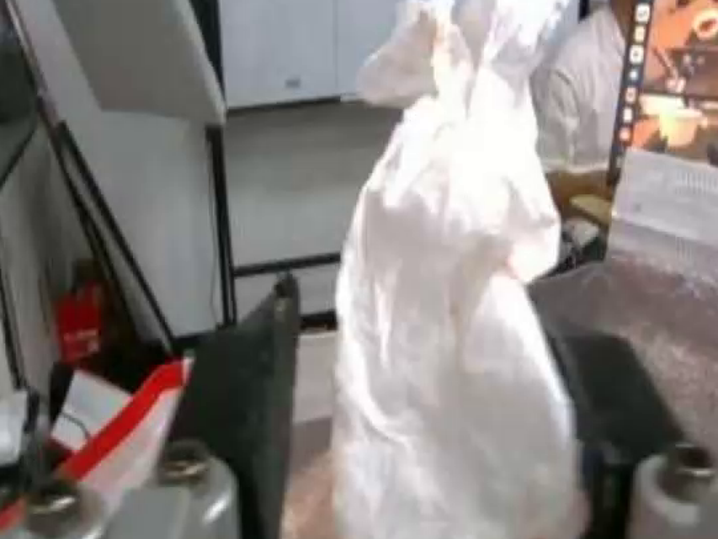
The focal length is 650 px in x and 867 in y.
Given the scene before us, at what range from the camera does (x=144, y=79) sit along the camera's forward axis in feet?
5.433

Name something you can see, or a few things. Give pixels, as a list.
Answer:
- tissue [462,389]

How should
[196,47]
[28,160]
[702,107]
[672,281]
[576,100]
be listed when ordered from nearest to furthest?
[672,281], [702,107], [196,47], [576,100], [28,160]

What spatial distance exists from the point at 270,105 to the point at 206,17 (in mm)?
1074

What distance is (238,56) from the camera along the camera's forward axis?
260.0cm

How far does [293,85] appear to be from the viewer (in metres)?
2.680

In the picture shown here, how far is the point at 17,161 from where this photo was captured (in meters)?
2.037

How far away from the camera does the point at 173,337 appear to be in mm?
2888

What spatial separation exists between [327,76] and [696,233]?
8.383 feet

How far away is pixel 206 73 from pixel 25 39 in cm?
135.9

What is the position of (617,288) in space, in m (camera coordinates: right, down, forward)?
(0.105, 0.006, 0.263)

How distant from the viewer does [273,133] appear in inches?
113.92

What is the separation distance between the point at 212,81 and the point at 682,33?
98.6 cm

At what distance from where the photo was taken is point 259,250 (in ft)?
9.878

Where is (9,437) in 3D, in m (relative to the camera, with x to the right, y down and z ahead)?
(-0.615, 0.221, 1.125)

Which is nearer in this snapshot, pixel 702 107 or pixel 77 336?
pixel 702 107

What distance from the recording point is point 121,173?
278.6cm

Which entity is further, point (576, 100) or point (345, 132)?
point (345, 132)
